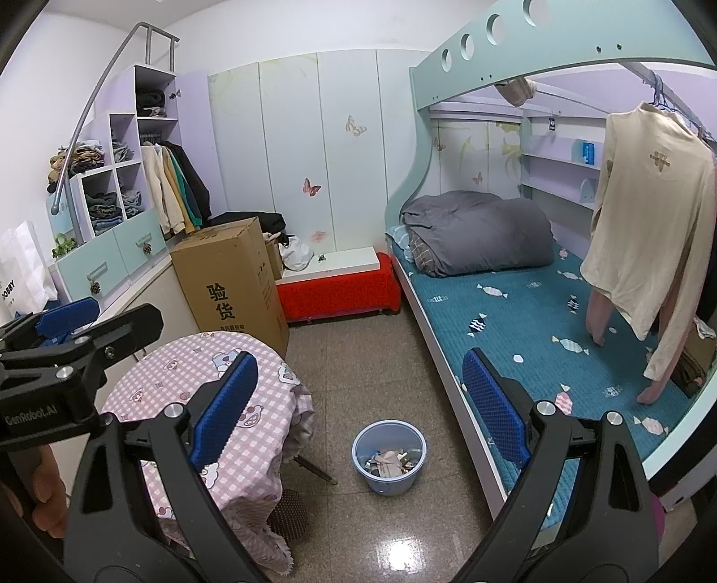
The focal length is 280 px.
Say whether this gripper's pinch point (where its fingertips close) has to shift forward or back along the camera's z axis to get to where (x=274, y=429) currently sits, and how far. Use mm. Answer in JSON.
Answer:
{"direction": "forward", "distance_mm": 306}

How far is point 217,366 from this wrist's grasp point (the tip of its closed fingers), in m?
0.621

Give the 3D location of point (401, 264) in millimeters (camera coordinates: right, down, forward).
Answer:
(250, -69, 1678)

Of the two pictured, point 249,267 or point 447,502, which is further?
point 249,267

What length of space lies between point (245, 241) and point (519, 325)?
51.06 inches

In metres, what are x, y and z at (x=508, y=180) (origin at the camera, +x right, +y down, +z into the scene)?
(1.180, -0.760, 1.880)

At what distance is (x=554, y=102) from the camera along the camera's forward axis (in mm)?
1236

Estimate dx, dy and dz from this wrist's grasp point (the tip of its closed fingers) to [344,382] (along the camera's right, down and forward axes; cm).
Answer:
(-8.5, 53.5, 128.6)

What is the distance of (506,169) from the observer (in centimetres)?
183.7

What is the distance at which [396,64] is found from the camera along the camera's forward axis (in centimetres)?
147.2

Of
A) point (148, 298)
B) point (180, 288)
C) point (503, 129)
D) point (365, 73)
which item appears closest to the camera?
point (148, 298)

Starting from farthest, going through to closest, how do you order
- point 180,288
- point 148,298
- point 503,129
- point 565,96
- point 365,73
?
point 503,129 > point 365,73 > point 180,288 > point 148,298 > point 565,96

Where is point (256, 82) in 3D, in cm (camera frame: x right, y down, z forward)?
(-70.7, -131.0, 144.0)

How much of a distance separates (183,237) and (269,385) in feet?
4.346

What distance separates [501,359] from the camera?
2.802ft

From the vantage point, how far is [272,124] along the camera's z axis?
62.65 inches

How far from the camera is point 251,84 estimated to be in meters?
1.440

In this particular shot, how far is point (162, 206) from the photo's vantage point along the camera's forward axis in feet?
3.920

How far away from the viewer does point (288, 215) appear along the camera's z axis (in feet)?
6.189

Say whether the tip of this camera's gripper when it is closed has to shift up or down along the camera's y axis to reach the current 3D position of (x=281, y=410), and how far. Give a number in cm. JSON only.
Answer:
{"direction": "down", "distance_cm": 22.3}

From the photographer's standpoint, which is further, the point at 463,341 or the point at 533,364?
the point at 463,341

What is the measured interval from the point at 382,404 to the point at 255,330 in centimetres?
78.5

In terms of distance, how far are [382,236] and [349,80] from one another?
1158 millimetres

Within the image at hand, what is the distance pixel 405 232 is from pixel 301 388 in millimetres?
1426

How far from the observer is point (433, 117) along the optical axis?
5.382 feet

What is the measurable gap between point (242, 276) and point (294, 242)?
23.43 inches
